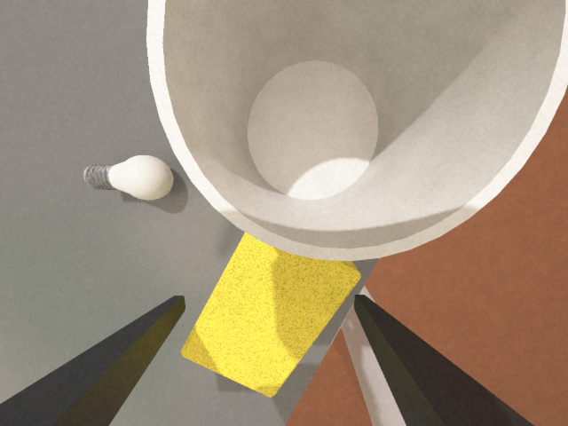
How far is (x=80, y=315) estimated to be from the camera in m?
0.142

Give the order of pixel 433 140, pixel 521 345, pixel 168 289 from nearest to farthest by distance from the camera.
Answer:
pixel 433 140 → pixel 168 289 → pixel 521 345

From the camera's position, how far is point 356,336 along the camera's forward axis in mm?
341

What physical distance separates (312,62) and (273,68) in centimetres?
2.1

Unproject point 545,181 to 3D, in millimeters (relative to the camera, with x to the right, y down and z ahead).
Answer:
(1015, -122, 755)

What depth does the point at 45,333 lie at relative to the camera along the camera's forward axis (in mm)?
146

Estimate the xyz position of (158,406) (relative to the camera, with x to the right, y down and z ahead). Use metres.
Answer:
(-0.103, 0.159, 0.159)

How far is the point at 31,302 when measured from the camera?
0.141m

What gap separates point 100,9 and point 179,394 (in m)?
0.256

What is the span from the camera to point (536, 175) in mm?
751

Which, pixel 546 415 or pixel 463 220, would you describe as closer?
pixel 463 220

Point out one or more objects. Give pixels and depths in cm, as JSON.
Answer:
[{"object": "bulb", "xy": [132, 177], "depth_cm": 9.4}, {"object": "sponge", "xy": [267, 313], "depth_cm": 9.7}, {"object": "mug", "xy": [354, 112], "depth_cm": 10.2}]

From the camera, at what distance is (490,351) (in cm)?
93.2

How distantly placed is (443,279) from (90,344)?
1125mm

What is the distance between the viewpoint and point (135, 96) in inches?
4.26

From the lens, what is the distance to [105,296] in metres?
0.137

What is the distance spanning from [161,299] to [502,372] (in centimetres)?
159.4

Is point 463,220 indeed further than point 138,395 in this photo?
No
